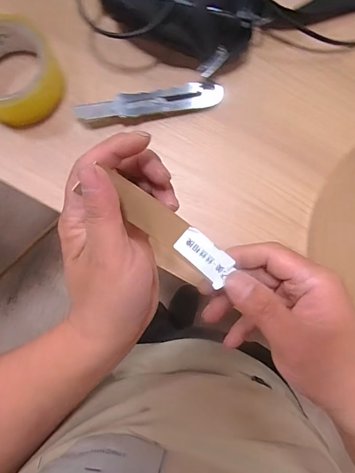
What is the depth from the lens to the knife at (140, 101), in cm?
38.1
